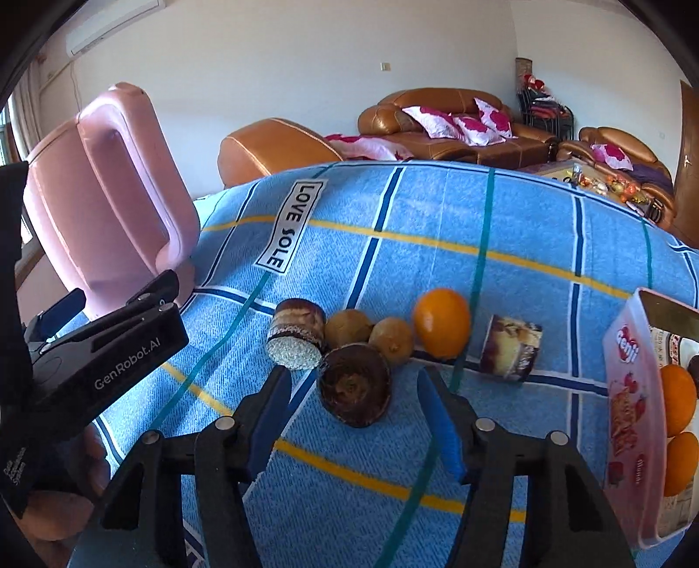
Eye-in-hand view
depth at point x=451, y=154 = 1.504 m
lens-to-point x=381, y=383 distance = 0.122 m
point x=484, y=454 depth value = 0.060 m
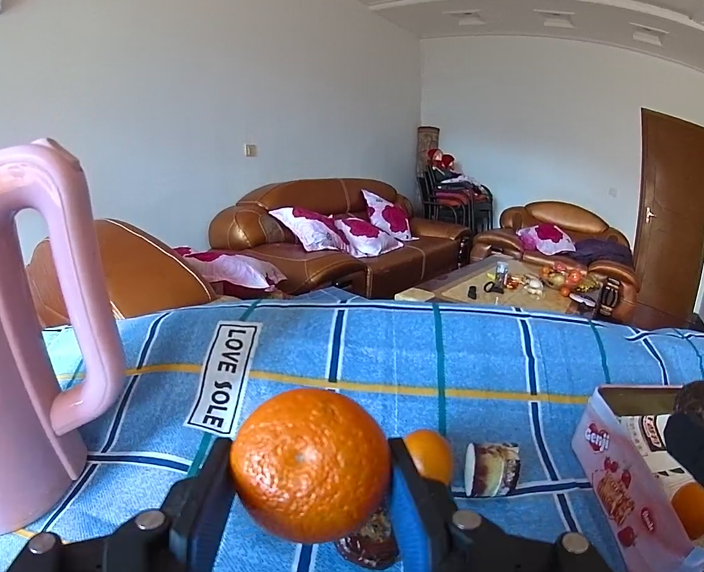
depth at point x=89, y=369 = 0.168 m
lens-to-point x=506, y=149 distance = 3.826 m
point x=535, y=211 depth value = 3.487 m
